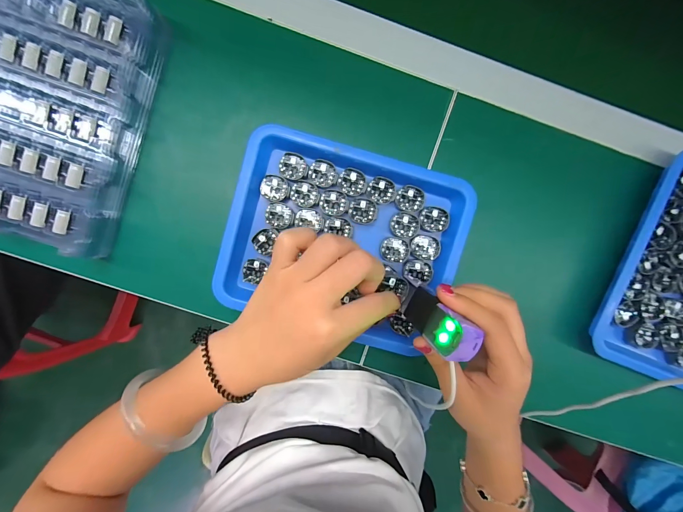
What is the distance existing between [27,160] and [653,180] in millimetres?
591

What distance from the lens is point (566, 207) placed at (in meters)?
0.328

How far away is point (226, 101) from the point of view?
0.305 m

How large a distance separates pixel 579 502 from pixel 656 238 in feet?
2.476

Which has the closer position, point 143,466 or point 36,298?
point 143,466

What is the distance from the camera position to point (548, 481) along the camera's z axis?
0.777 m

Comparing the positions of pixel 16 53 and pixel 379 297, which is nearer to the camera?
pixel 379 297

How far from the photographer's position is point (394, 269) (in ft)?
0.980

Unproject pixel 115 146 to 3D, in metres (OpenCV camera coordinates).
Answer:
(-0.206, -0.101, 0.273)

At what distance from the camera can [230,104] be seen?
1.006ft

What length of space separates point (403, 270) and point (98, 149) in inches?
11.88

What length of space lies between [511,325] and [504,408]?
0.058 metres

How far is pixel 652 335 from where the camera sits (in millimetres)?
306

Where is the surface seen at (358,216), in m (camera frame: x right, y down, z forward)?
(0.017, -0.039, 0.295)

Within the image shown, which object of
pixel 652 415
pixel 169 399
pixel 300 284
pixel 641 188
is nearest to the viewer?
pixel 300 284

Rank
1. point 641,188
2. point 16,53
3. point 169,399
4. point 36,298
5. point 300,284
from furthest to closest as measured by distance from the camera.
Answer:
point 36,298 → point 641,188 → point 16,53 → point 169,399 → point 300,284

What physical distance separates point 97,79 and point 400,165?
0.910 feet

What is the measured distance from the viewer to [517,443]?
0.241 meters

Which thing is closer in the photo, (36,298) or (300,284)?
(300,284)

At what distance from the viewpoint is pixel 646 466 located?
548 millimetres

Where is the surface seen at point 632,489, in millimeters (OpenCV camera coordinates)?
(552, 442, 566)

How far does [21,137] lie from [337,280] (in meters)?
0.318

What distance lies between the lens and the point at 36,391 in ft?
3.742
